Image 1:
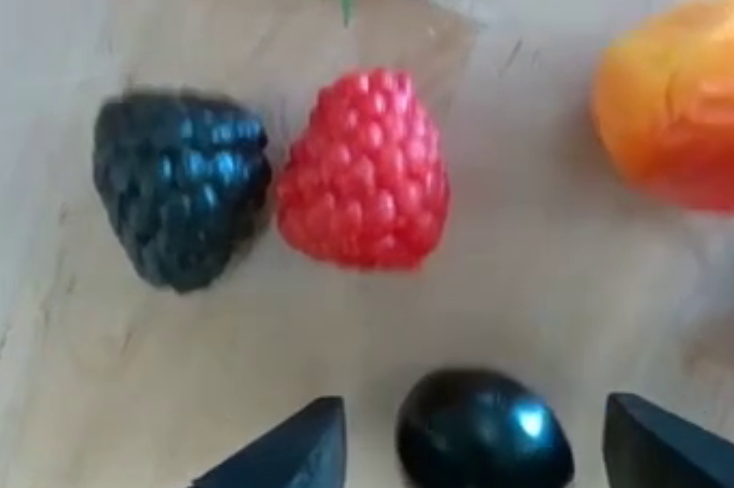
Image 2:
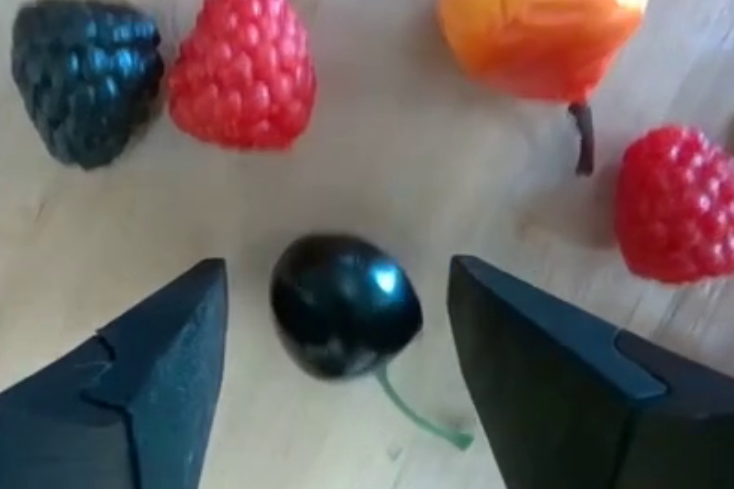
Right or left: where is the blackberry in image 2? left
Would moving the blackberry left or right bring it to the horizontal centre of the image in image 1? right
